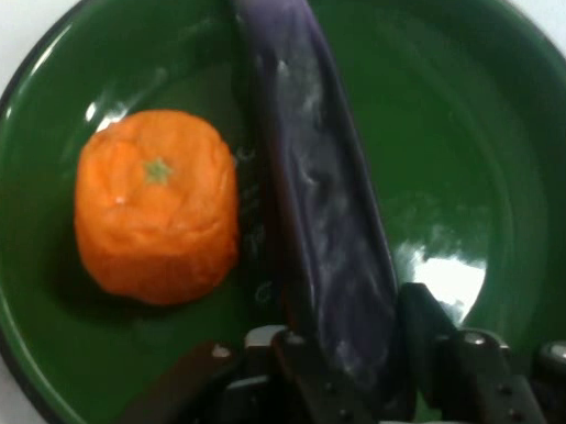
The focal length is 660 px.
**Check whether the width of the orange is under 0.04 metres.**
no

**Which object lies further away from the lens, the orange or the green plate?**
the green plate

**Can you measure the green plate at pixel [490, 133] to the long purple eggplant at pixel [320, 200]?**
0.110 metres

